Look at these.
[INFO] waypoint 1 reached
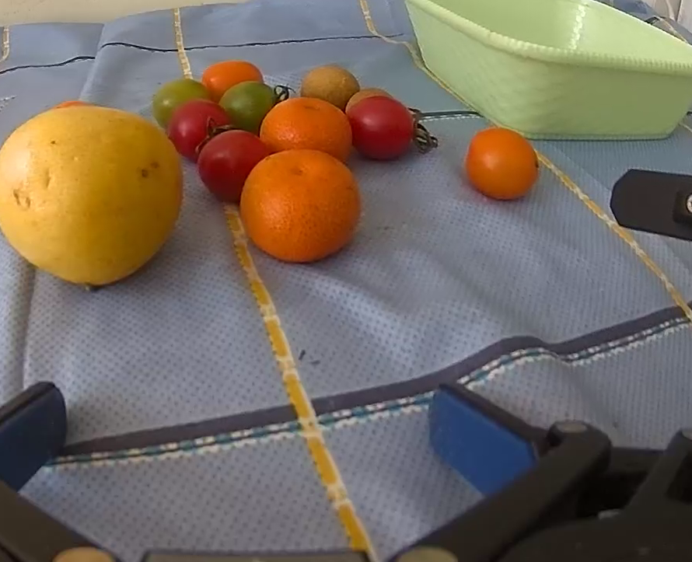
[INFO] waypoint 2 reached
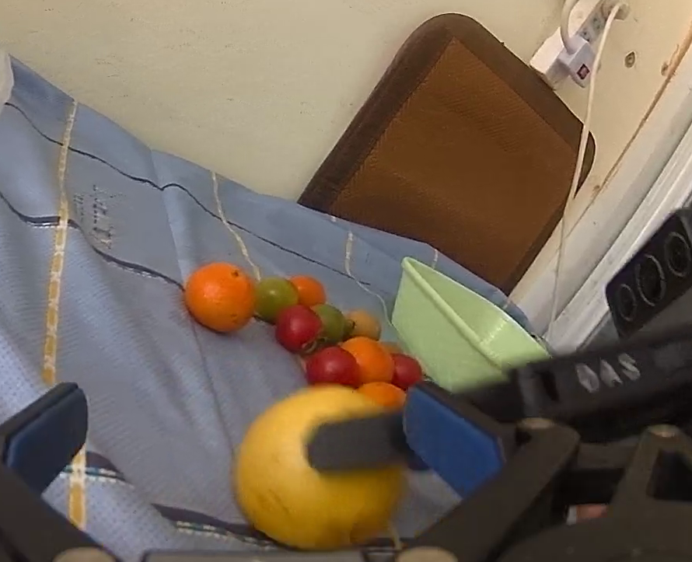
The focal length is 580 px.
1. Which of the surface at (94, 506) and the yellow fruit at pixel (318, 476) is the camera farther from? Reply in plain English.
Between the surface at (94, 506) and the yellow fruit at pixel (318, 476), the object deeper in the scene is the yellow fruit at pixel (318, 476).
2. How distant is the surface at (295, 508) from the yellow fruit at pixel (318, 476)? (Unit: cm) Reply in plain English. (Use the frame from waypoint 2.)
The yellow fruit at pixel (318, 476) and the surface at (295, 508) are 1.4 centimeters apart.
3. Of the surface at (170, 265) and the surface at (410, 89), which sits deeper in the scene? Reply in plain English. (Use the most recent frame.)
Between the surface at (410, 89) and the surface at (170, 265), the one that lies farther from the camera is the surface at (410, 89).
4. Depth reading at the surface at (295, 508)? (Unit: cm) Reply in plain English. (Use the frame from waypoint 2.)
The surface at (295, 508) lies at roughly 18.5 centimeters from the camera.
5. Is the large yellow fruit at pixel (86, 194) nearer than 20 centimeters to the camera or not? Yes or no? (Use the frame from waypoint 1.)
Yes
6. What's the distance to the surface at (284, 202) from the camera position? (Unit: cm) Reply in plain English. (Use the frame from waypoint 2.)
The surface at (284, 202) is at a depth of 59.5 centimeters.
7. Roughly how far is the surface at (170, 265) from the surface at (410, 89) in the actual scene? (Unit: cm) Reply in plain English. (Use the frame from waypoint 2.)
The direct distance between the surface at (170, 265) and the surface at (410, 89) works out to 36.6 centimeters.
